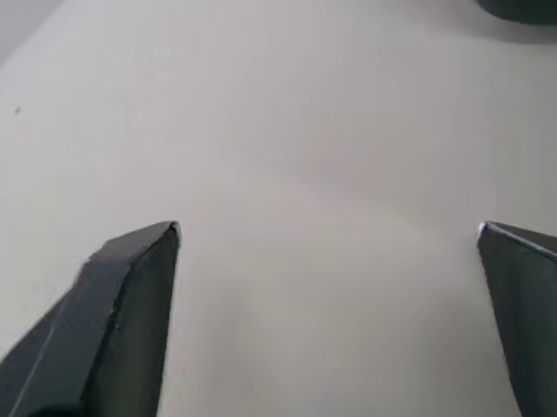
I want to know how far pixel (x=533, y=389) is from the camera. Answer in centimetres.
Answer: I'd say 7.9 centimetres.
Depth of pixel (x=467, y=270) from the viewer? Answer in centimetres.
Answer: Around 10.1 centimetres.
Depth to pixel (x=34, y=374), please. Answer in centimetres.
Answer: It's about 6.3 centimetres away.
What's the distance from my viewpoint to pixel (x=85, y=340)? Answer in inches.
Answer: Roughly 2.6 inches.
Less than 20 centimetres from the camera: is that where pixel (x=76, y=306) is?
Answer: yes
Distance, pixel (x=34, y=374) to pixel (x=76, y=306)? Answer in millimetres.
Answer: About 9 millimetres apart.
